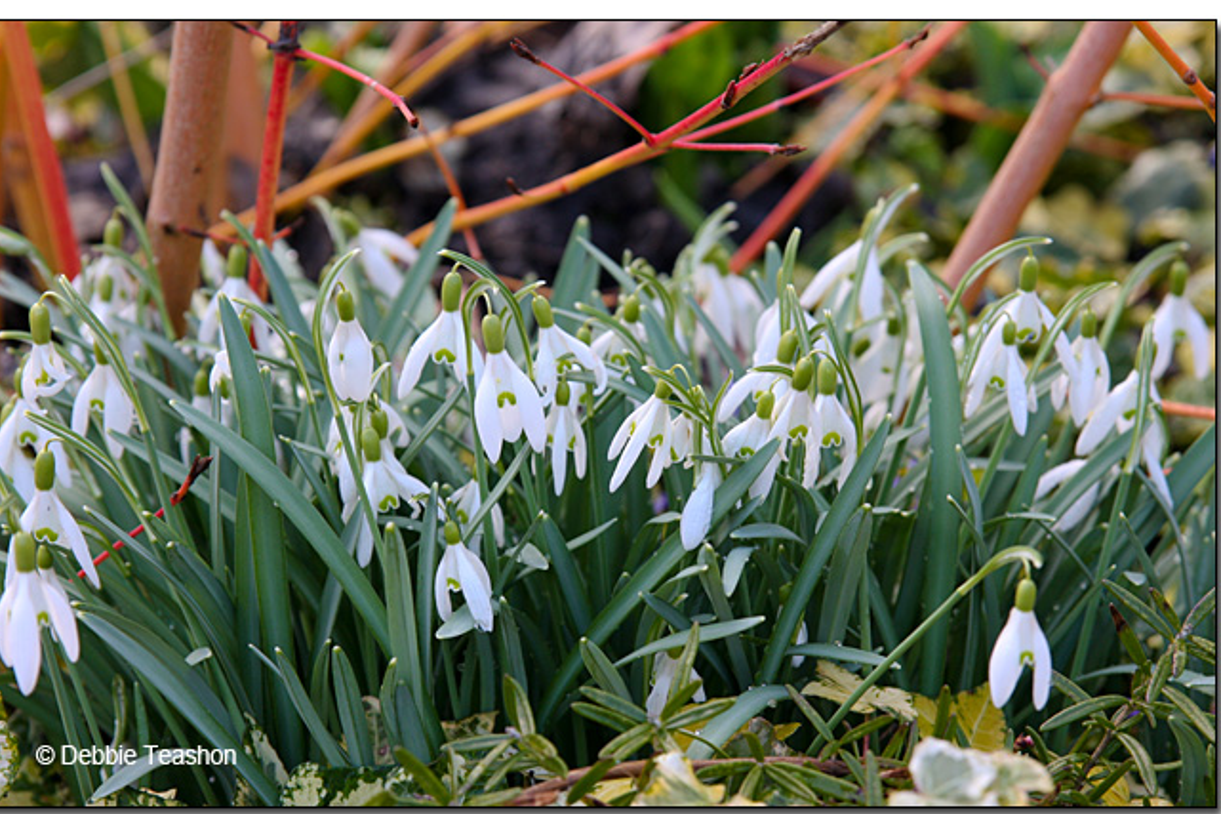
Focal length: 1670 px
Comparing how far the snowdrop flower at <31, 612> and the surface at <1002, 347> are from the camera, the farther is the surface at <1002, 347>.
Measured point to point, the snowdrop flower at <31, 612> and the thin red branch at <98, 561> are 0.05 metres apart.
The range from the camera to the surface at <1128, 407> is 0.36 metres.
